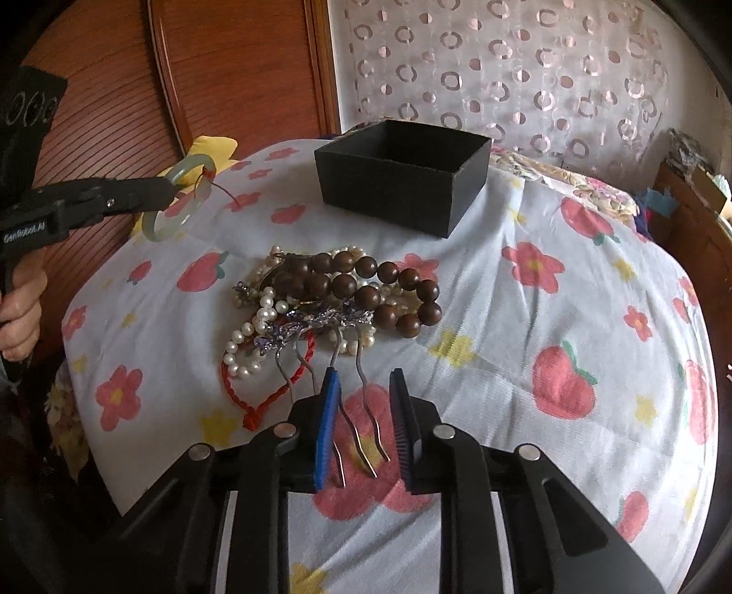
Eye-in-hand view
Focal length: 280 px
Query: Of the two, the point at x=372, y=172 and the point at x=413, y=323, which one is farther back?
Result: the point at x=372, y=172
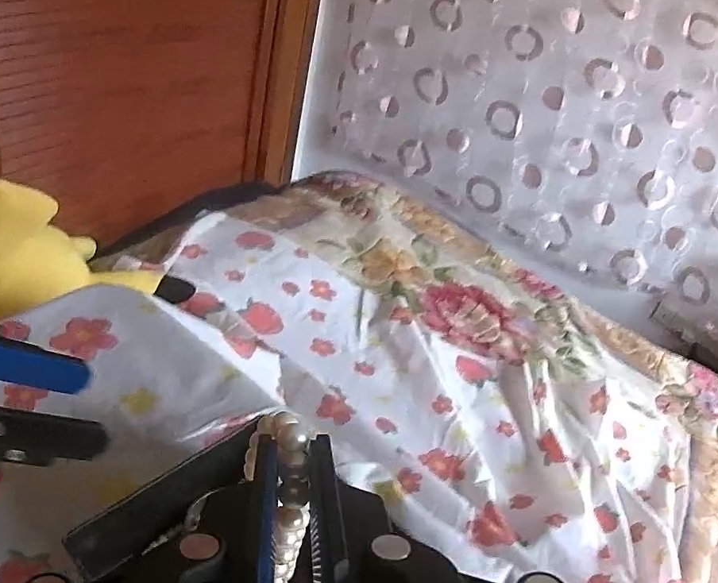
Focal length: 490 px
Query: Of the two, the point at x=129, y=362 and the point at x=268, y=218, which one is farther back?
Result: the point at x=268, y=218
